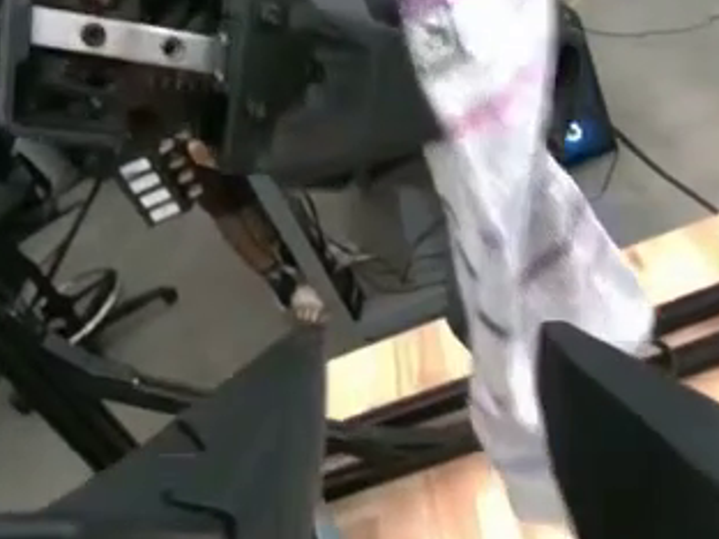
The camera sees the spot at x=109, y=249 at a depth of 131 inches.
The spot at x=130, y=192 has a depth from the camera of 69 inches.
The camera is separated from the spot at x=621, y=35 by 117 inches.
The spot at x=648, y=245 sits 30 inches from the camera.
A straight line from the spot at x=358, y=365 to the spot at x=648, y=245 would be 13 inches long.
